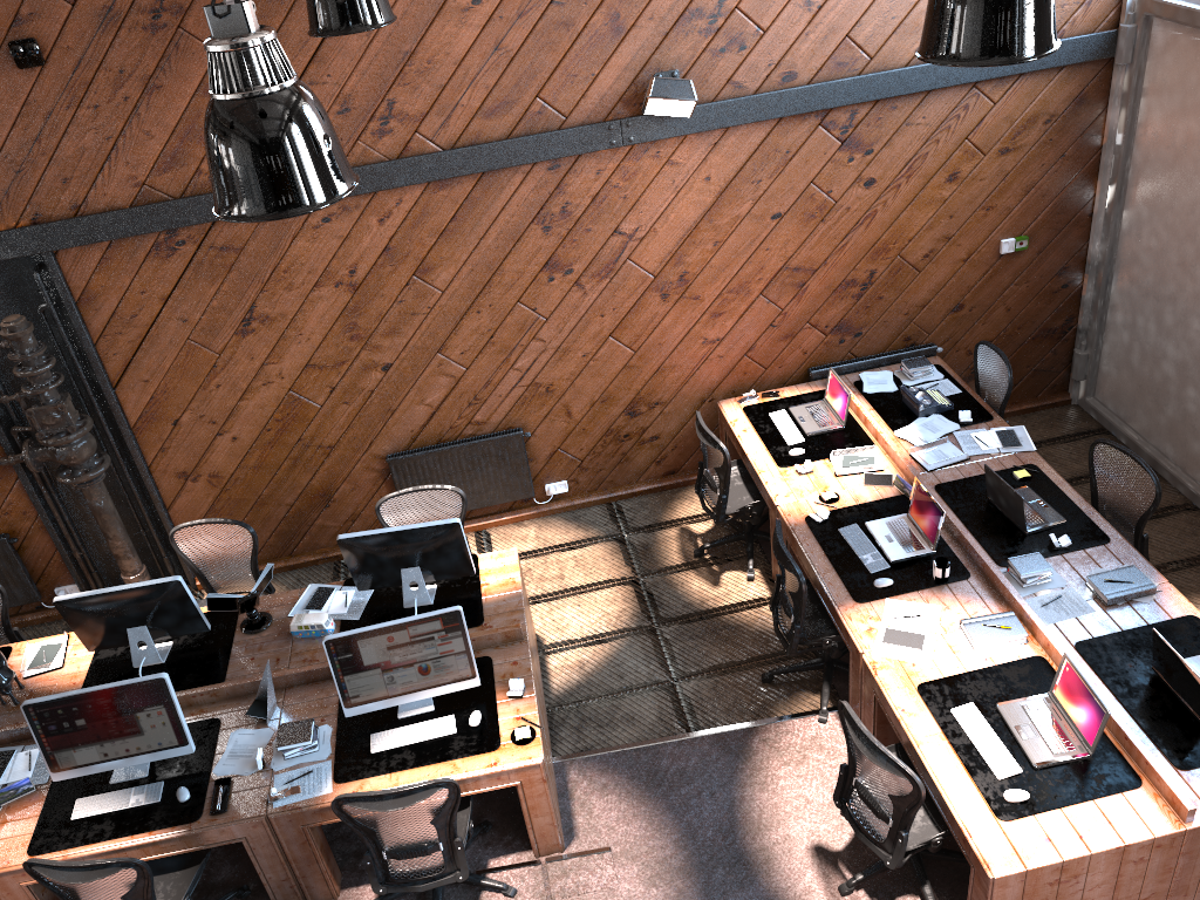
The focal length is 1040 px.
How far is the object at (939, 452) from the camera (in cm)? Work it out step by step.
Edges: (911, 454), (967, 458)
Actual span ≈ 37.1 cm
Span in pixels = sqrt((967 - 911)^2 + (458 - 454)^2) = 56 px
Depth = focal length * actual span / span in pixels = 1040 * 37.1 / 56 = 689.0 cm
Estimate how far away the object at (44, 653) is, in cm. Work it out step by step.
Edges: (23, 656), (65, 656)
Actual span ≈ 25.5 cm
Span in pixels = 65 - 23 = 42 px
Depth = focal length * actual span / span in pixels = 1040 * 25.5 / 42 = 631.4 cm
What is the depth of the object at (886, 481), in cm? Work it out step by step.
Edges: (864, 475), (911, 488)
Actual span ≈ 31.1 cm
Span in pixels = sqrt((911 - 864)^2 + (488 - 475)^2) = 49 px
Depth = focal length * actual span / span in pixels = 1040 * 31.1 / 49 = 660.1 cm
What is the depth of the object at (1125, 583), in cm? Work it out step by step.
Edges: (1094, 597), (1152, 581)
Actual span ≈ 32.6 cm
Span in pixels = sqrt((1152 - 1094)^2 + (597 - 581)^2) = 60 px
Depth = focal length * actual span / span in pixels = 1040 * 32.6 / 60 = 565.1 cm
